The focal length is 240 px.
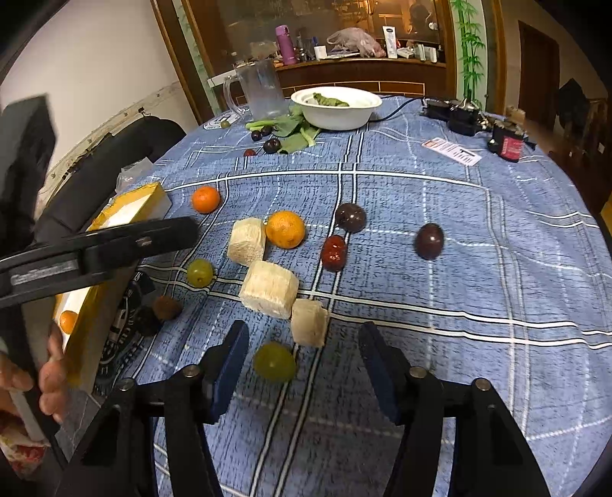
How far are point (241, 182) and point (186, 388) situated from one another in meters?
0.251

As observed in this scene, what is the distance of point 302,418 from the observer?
0.387 feet

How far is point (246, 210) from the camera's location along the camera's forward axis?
9.87 inches

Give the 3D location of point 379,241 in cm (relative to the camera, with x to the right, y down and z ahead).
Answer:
(6.5, -1.8, 19.0)

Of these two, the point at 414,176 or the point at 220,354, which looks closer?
the point at 220,354

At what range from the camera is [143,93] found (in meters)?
0.969

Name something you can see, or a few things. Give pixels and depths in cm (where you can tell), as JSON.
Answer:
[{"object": "red date", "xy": [334, 252], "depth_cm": 16.9}, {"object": "small orange fruit", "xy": [69, 321]}, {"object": "clear jug", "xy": [260, 94]}, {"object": "pale cut block", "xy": [247, 241], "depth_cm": 17.8}, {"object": "white bowl", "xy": [337, 111], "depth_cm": 28.9}, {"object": "yellow-rimmed box", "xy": [126, 208], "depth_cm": 32.7}]

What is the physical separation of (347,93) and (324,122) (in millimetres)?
114

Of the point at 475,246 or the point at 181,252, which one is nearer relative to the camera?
the point at 475,246

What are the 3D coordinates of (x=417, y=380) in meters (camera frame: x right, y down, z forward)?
(0.036, 0.037, 0.061)

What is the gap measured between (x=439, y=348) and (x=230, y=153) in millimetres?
415

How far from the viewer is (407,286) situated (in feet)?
0.519

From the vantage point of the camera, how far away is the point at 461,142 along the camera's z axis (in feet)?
0.910

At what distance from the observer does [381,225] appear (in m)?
0.199

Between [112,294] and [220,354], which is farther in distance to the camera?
[112,294]

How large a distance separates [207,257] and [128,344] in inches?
4.69

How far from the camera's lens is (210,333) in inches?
6.62

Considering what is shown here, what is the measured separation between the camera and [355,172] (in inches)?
8.78
